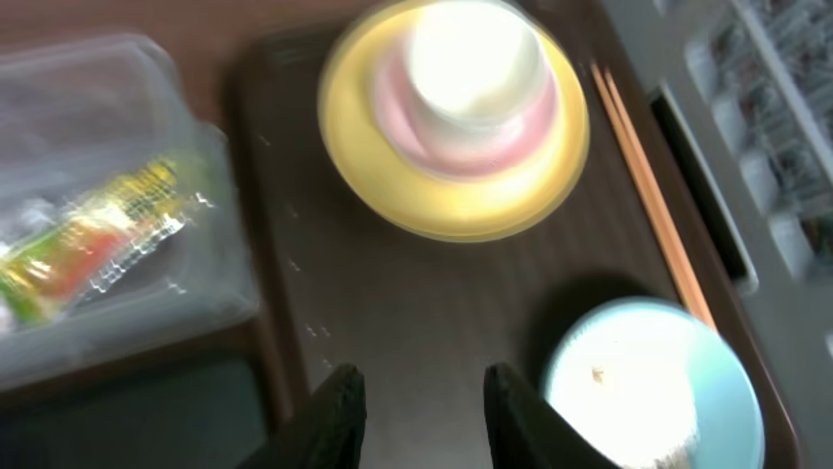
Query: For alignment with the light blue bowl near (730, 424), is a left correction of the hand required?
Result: no
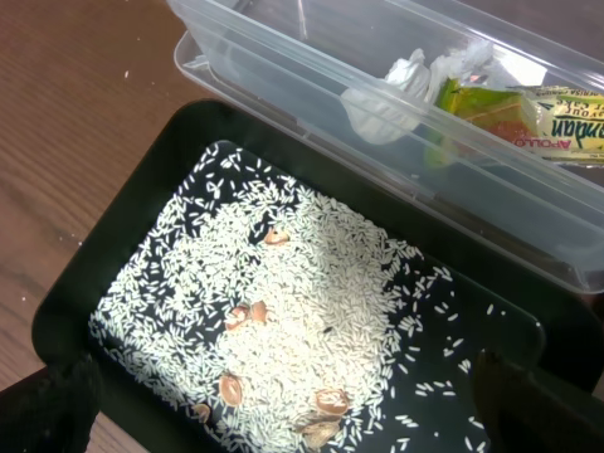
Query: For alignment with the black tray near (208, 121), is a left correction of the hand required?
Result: yes
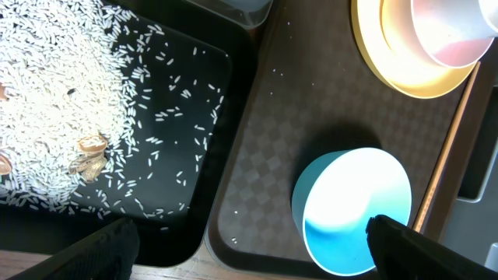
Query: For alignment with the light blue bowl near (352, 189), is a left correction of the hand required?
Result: no
